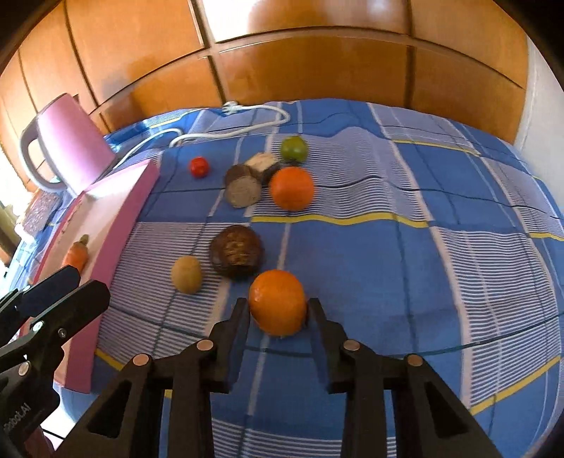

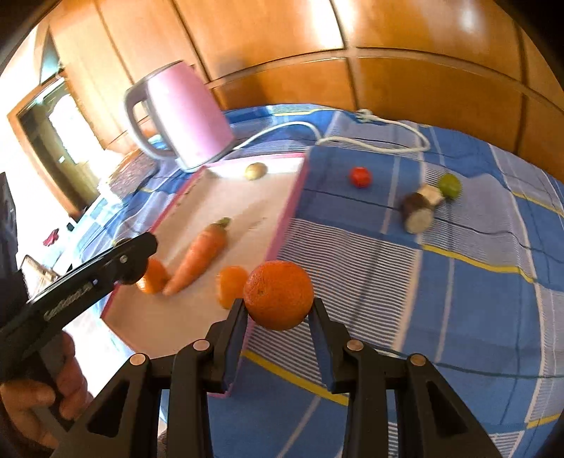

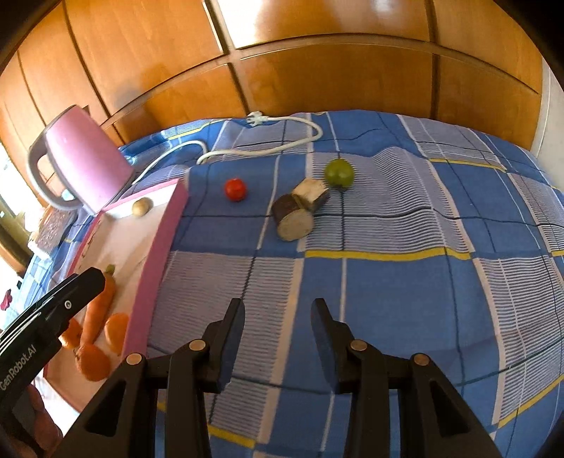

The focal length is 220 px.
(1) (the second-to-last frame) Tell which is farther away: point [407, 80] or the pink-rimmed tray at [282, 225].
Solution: point [407, 80]
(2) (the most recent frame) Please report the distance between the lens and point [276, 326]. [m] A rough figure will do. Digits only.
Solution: 0.15
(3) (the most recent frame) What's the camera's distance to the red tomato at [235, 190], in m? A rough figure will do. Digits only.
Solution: 0.24
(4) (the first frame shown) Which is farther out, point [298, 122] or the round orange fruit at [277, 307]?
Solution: point [298, 122]
